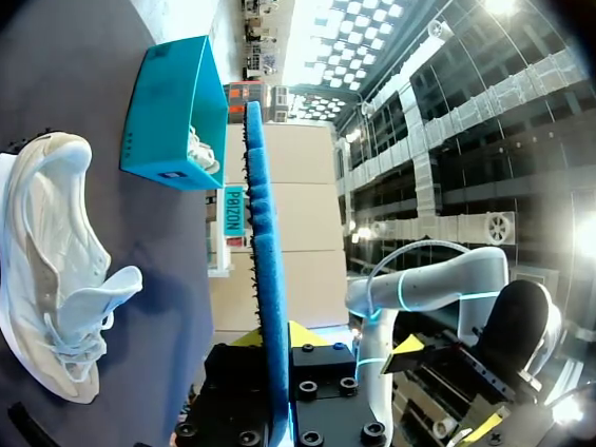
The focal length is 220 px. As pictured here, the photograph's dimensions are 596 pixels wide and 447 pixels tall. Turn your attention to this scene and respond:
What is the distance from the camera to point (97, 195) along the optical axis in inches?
9.34

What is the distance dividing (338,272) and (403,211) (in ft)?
15.466

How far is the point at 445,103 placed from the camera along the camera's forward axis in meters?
4.027

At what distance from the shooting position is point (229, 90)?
11.590 feet

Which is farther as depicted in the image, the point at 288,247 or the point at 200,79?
the point at 288,247

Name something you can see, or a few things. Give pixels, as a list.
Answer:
- shoe (49, 265)
- insole (267, 243)

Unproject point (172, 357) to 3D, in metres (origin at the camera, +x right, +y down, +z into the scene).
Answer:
(-0.334, 0.359, 0.449)

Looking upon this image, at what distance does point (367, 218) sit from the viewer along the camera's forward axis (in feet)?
24.946

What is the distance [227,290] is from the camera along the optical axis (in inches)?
82.26

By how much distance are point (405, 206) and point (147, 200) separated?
21.619 feet

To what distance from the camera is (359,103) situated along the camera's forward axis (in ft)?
25.321

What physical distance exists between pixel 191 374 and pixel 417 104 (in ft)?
22.388

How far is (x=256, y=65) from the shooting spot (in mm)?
5982

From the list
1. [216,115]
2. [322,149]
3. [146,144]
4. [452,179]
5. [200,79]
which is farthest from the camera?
[452,179]

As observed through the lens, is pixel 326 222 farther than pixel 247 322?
Yes

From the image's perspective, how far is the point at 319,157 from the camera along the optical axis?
8.604 ft

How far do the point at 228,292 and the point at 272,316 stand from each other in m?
2.235

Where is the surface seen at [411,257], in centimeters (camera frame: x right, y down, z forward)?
(327.3, 92.9, 574.2)
